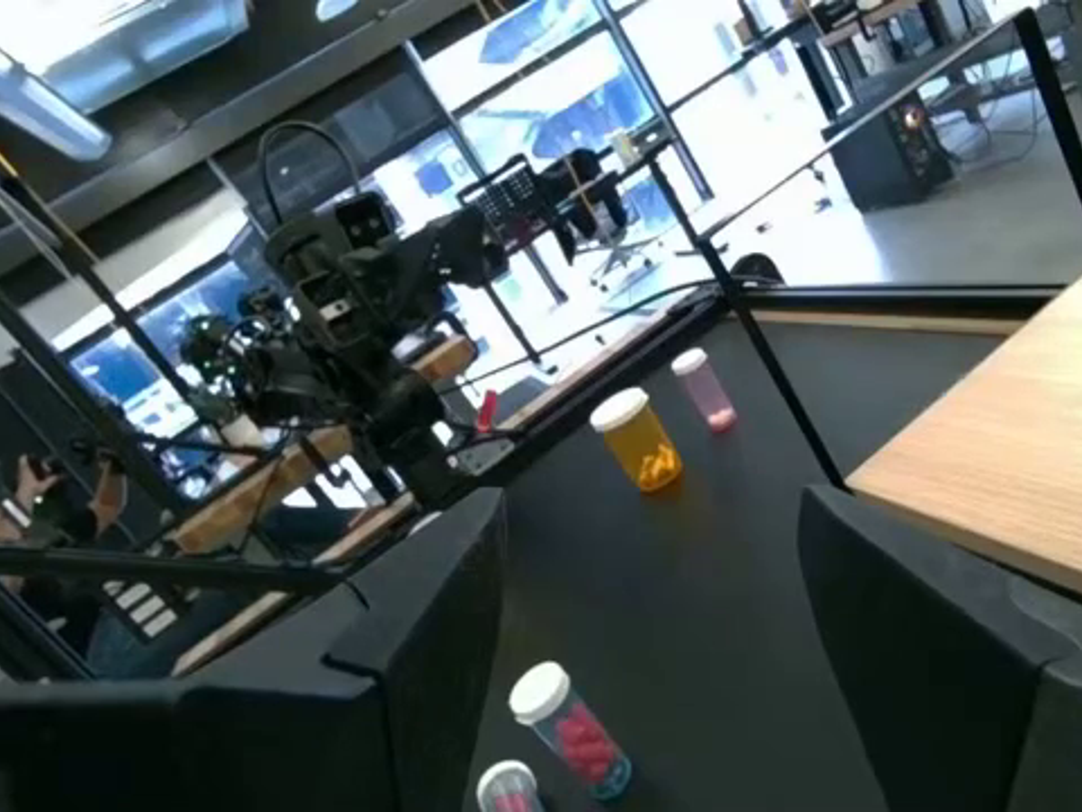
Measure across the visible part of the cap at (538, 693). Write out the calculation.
True span ~ 2.6 cm
Endpoints: (516, 716), (562, 670)
Span in pixels = sqrt((562 - 516)**2 + (716 - 670)**2) = 65 px
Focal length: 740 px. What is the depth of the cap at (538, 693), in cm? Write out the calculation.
Distance = focal length * true span / span in pixels = 740 * 2.6 / 65 = 29.6 cm
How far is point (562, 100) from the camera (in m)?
3.56
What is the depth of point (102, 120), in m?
3.33
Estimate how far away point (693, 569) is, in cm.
42.0
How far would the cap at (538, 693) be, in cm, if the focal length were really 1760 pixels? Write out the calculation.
Distance = focal length * true span / span in pixels = 1760 * 2.6 / 65 = 70.4 cm
